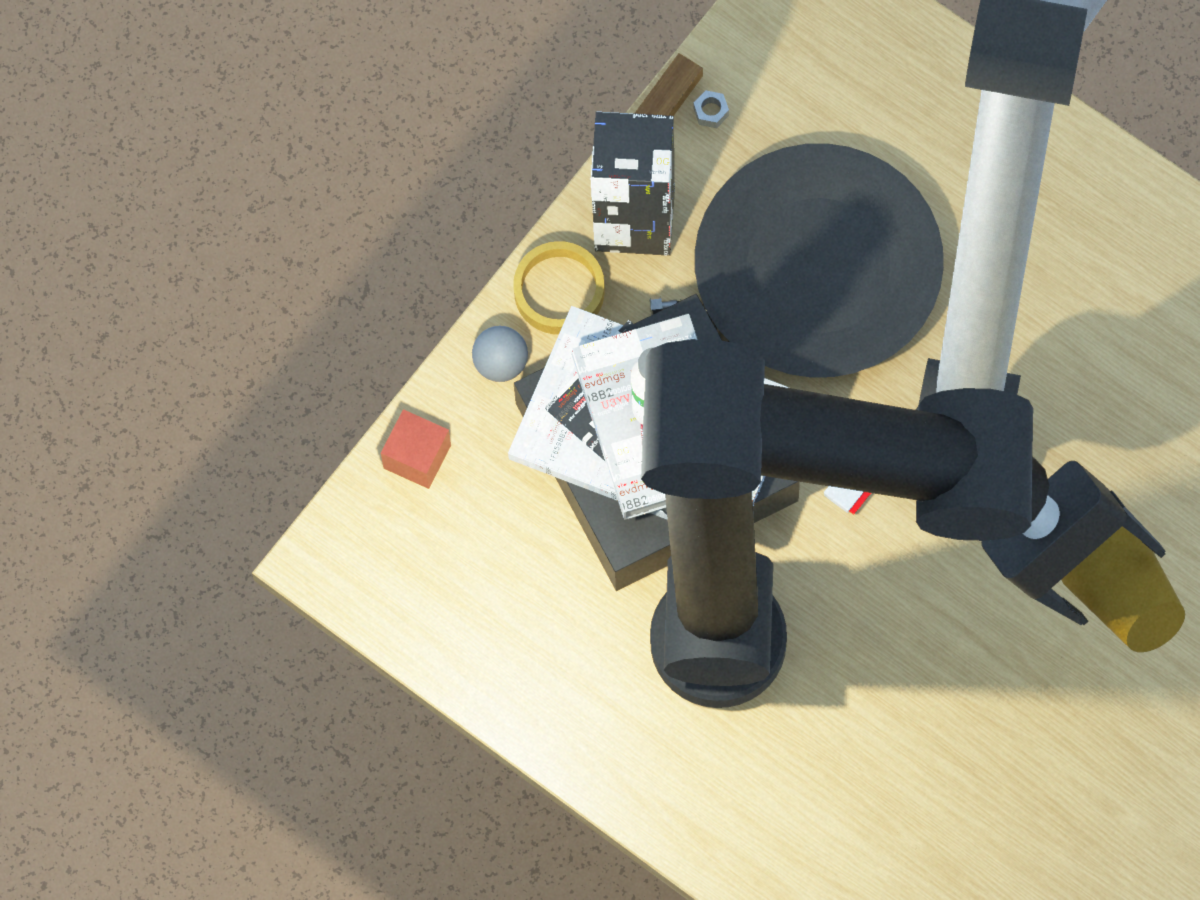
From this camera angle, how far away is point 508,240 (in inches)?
244.23

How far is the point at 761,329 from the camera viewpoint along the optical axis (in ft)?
17.416

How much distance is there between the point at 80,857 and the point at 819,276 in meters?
1.223

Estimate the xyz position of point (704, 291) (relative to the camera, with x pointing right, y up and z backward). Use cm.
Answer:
(10.6, 16.0, -531.2)

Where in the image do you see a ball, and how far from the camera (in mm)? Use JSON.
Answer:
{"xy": [499, 353], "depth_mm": 5258}

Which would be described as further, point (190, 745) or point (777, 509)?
point (190, 745)

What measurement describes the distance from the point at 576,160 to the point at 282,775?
822 millimetres

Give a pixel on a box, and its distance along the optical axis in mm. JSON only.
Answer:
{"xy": [633, 183], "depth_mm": 5156}

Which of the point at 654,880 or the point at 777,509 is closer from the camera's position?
the point at 777,509

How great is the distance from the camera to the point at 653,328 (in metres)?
5.191

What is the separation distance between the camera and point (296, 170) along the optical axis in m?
6.236

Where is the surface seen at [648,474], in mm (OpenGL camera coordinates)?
(42, -21, -4522)

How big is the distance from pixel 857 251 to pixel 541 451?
1.334ft

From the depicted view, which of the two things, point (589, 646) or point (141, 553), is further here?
point (141, 553)

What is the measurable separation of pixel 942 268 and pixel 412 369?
1018 mm

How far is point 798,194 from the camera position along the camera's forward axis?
535.8 centimetres

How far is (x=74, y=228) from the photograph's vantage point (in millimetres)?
6218

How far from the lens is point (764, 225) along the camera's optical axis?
5.350 metres

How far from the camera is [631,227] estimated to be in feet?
17.304
